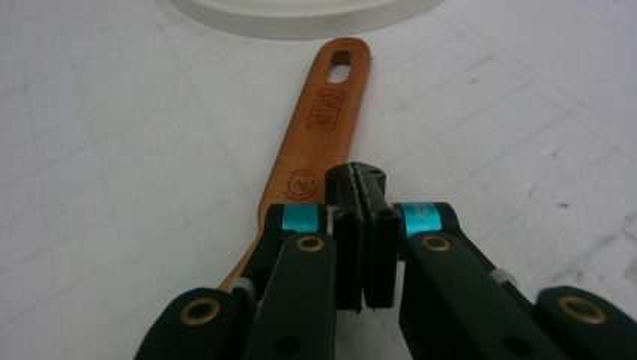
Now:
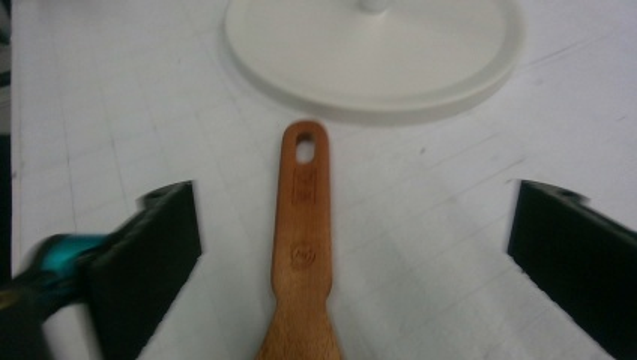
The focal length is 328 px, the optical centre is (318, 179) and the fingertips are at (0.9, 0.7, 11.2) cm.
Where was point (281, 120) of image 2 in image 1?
[212, 44]
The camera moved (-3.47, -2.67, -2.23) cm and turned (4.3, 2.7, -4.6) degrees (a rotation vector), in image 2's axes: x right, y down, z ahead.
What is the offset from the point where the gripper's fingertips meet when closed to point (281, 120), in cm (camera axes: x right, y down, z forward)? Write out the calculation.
In image 1: (212, 44)
Lens distortion: small
With the camera's turn undone = (212, 44) rotated by (-4.3, -2.7, 4.6) degrees = (208, 62)
Shift in x = 208 − 281 = -73 px
Pixels from centre = 208 − 318 = -110 px
Depth = (focal length × move right − pixels from centre × move ahead) ÷ shift = (328 × (-3.47) − (-110) × (-2.23)) ÷ (-73) = (-1138.16 − 245.3) ÷ (-73) = -1383.46 ÷ (-73) = 19.0 cm
Right of the camera = (x − centre x) × depth ÷ focal length = (281 − 318) × 19.0 ÷ 328 = -2.1 cm
Down from the camera = (y − centre y) × depth ÷ focal length = (120 − 179) × 19.0 ÷ 328 = -3.4 cm
Offset = (right, down, depth) − fingertips = (-2.1, -3.4, 19.0) − (0.9, 0.7, 11.2) = (-3.0, -4.1, 7.8) cm
Between the fingers? no
